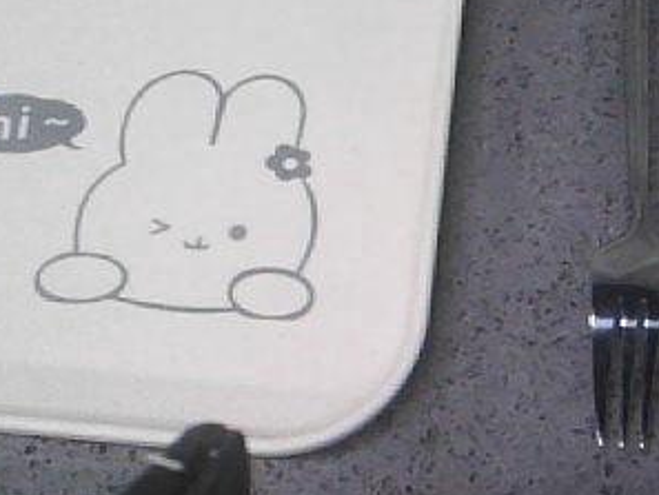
Say whether the silver fork at (640,136) is located less than 4 inches from the camera that shot this.
A: Yes
B: No
Answer: B
Say whether pixel (433,473) is located less than 20 inches from the camera that shot this.
A: No
B: Yes
Answer: B
Say whether pixel (360,336) is located less than 20 inches from the camera that shot this.
A: Yes
B: No
Answer: A
Say whether pixel (440,263) is located less than 4 inches from the camera that shot this.
A: Yes
B: No
Answer: B
Say whether pixel (267,81) is located less than 20 inches from the camera that shot this.
A: No
B: Yes
Answer: B
Say whether pixel (65,114) is located less than 20 inches from the camera that shot this.
A: No
B: Yes
Answer: B
What's the straight distance from pixel (416,338) over to the silver fork at (640,136)?
A: 11 inches
B: 3 inches
C: 5 inches
D: 7 inches
Answer: B
